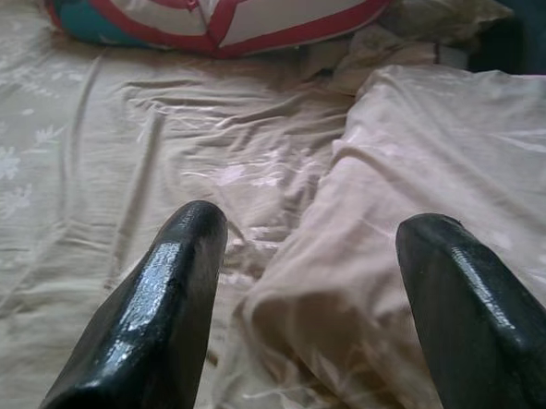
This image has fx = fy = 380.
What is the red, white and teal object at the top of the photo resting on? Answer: It is resting on a pale, wrinkled cloth.
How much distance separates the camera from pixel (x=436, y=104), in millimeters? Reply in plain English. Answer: 572 mm, roughly.
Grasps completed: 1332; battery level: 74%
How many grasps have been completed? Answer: 1332 grasps have been completed.
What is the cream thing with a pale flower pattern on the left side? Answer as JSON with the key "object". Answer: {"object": "cloth"}
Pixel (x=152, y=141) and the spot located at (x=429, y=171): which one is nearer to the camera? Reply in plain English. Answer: Pretty sure it's the spot located at (x=429, y=171).
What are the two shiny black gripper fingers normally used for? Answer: They are used for gripping and picking up objects.
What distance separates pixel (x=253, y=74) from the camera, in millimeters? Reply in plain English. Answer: It's about 843 mm away.
